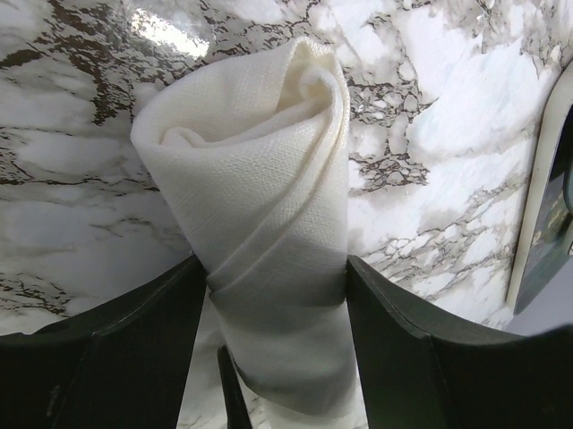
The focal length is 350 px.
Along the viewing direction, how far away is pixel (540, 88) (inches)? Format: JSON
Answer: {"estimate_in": 10.2}
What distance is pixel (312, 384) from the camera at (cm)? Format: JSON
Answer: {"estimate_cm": 17.2}
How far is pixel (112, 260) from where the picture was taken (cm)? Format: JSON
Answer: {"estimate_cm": 12.8}
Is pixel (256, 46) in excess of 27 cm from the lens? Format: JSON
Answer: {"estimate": false}
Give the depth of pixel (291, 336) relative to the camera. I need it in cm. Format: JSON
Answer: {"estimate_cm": 15.1}
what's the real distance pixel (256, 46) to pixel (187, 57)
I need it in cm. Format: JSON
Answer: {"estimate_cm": 2.5}
